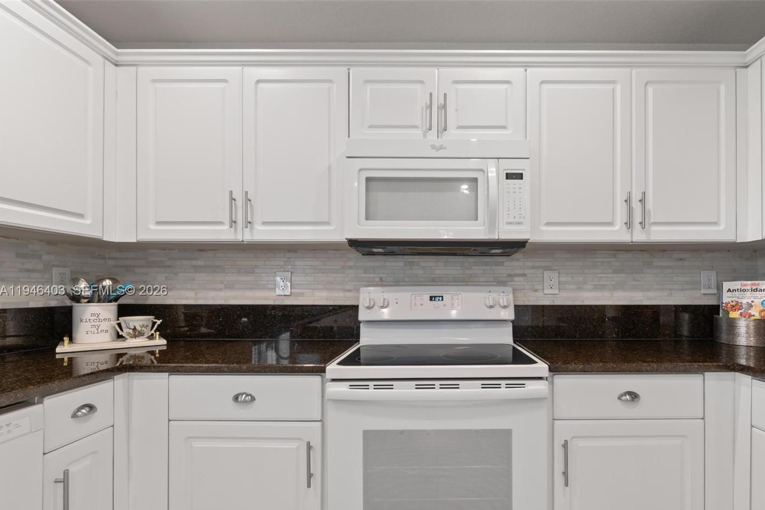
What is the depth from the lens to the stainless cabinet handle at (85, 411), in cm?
111.5
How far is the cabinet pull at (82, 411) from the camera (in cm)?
111.5
